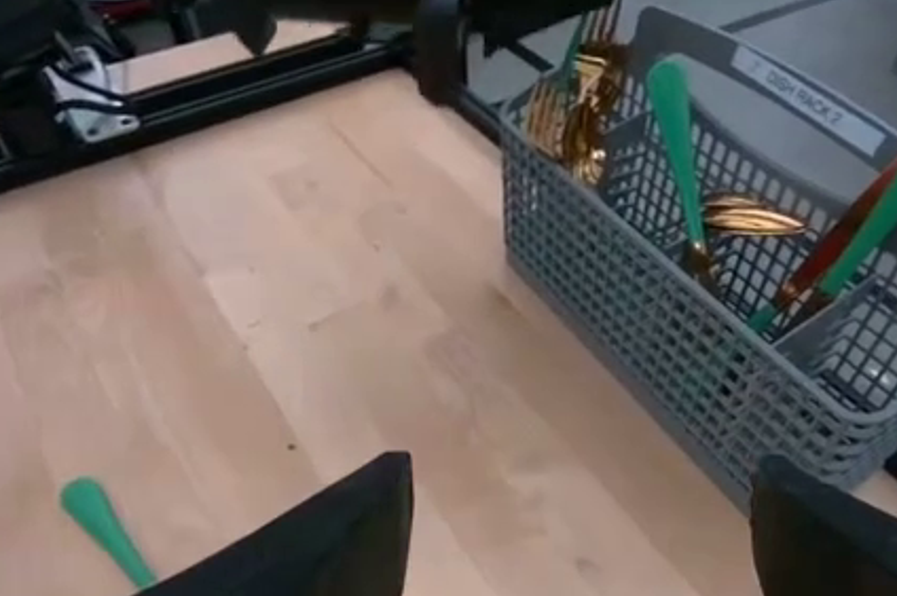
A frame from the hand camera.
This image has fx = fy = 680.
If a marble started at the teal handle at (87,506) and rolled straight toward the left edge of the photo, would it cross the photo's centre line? no
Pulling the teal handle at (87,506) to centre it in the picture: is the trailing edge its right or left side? left
